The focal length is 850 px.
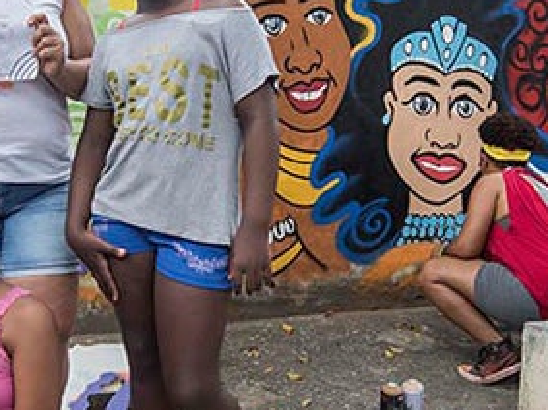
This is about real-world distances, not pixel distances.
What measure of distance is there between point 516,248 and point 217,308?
204 centimetres

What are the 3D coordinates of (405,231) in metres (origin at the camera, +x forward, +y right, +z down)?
(4.98, 0.73, 0.15)

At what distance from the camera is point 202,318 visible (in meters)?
2.33

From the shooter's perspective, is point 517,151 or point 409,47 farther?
point 409,47

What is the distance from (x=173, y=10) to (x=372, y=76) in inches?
99.9

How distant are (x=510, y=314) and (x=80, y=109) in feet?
7.19

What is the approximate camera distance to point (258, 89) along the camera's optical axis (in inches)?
90.0

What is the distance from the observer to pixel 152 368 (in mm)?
2453

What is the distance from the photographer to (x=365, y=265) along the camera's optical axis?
193 inches

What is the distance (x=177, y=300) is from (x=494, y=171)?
7.45 ft

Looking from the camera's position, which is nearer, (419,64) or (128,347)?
(128,347)

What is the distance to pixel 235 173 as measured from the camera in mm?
2350

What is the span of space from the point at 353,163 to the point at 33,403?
304 cm

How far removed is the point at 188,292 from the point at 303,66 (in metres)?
2.40

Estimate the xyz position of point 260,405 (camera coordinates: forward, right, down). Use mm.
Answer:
(3703, -65, 865)

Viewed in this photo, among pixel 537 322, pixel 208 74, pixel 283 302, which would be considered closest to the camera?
pixel 208 74

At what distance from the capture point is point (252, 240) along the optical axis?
7.56 feet

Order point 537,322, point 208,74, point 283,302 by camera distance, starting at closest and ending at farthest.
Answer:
point 208,74
point 537,322
point 283,302

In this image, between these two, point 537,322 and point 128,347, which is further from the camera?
point 537,322

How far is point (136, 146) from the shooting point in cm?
230

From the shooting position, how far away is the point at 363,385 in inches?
157

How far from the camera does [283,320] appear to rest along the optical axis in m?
4.69

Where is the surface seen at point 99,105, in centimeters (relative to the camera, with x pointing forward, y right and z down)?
(240, -50, -29)
